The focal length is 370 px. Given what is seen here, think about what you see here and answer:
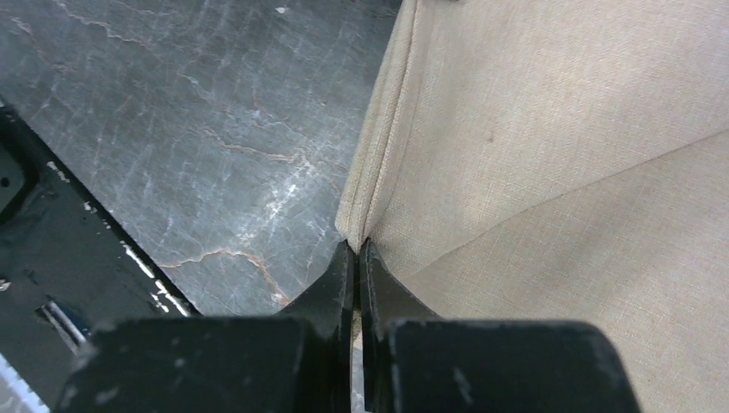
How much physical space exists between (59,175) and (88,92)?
55 millimetres

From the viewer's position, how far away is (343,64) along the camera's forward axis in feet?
0.663

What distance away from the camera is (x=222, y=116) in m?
0.214

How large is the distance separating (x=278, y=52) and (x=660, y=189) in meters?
0.209

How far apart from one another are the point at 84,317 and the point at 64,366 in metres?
0.033

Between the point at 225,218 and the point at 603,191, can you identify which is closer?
the point at 603,191

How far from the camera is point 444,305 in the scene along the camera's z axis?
7.84 inches

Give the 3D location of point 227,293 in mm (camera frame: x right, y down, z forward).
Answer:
(-80, 51, 219)

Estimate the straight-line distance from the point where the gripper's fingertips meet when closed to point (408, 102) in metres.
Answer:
0.069

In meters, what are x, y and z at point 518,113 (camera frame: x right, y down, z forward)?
(0.077, -0.047, 0.182)

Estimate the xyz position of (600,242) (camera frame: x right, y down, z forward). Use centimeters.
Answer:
(11.9, 1.7, 18.5)

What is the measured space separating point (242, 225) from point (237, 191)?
0.066ft

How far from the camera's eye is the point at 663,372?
0.181m

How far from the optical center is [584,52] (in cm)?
17.6

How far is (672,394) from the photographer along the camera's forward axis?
0.180 m

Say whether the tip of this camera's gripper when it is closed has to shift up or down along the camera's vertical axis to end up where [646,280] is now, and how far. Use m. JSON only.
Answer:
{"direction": "down", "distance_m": 0.019}

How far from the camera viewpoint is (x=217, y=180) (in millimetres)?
216

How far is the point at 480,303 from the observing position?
0.198m

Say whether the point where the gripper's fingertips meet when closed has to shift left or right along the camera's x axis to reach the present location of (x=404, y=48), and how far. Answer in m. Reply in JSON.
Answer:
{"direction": "right", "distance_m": 0.020}

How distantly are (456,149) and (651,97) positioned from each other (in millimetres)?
93

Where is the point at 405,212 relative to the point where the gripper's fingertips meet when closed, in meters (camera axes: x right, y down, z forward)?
(0.023, -0.014, 0.035)

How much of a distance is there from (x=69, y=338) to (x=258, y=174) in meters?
0.159

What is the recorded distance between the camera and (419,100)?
17.4cm

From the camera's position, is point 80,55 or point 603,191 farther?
point 80,55

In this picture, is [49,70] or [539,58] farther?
[49,70]
